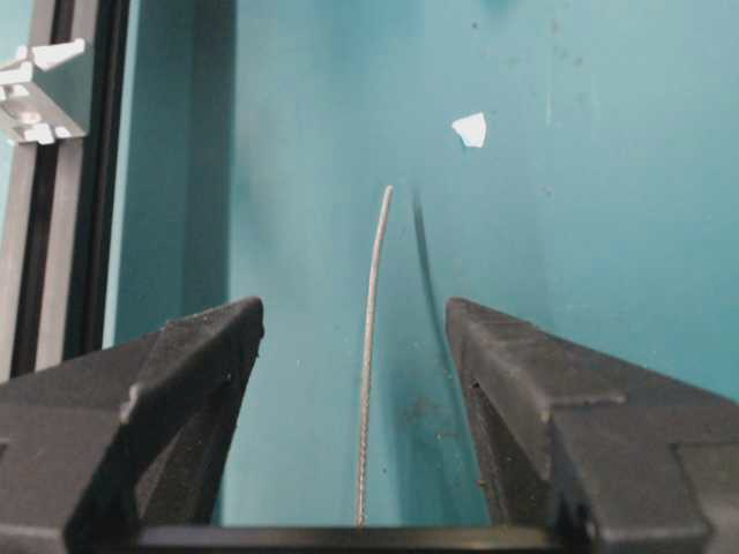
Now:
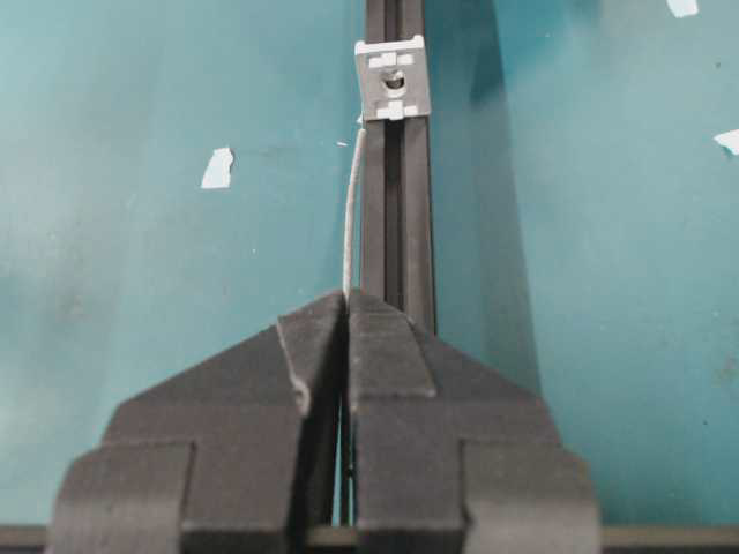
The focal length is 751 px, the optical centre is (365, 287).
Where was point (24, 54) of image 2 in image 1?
out of view
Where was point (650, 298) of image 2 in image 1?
[351, 326]
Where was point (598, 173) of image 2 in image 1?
[320, 170]
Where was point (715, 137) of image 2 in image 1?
[452, 125]
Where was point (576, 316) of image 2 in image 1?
[273, 348]
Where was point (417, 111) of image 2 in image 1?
[70, 133]
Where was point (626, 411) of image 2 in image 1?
[308, 458]
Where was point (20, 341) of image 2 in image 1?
out of view
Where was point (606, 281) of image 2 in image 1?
[309, 305]
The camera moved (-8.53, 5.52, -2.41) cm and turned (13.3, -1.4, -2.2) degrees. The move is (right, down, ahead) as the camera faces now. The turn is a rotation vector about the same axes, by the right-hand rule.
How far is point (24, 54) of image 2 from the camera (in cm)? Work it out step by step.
Match in image 1: out of view, so can't triangulate
Estimated depth: about 31.9 cm
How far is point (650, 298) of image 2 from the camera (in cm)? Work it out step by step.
Match in image 1: (351, 326)
Lens distortion: small
With the camera's turn undone = (351, 326) rotated by (-13.3, 1.4, 2.2) degrees = (364, 506)
Disparity in x = 364 - 650 = -286 px
Pixels from centre = 364 - 365 = -1 px
Depth = (focal length * move right - pixels from centre * move ahead) / disparity = (751 * (-8.53) - (-1) * (-2.41)) / (-286) = (-6406.03 - 2.41) / (-286) = -6408.44 / (-286) = 22.4 cm
